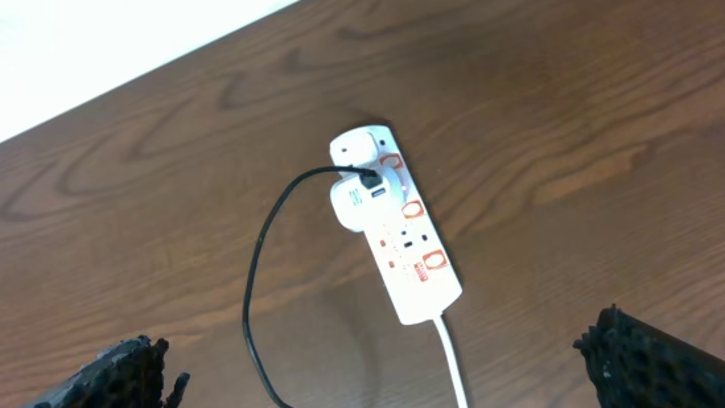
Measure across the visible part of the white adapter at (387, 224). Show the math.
True size ≈ 20.7 cm
Opposite edges: (346, 134), (431, 318)
Apparent size = √((431 - 346)² + (318 - 134)²) = 203 px
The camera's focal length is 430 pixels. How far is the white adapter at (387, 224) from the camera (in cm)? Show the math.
Distance from the camera = focal length · true size / apparent size = 430 · 20.7 / 203 = 43.8 cm
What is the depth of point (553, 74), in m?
0.46
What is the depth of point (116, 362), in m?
0.08
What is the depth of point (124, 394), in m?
0.08
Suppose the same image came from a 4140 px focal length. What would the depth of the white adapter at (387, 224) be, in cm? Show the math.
Distance from the camera = focal length · true size / apparent size = 4140 · 20.7 / 203 = 422.2 cm
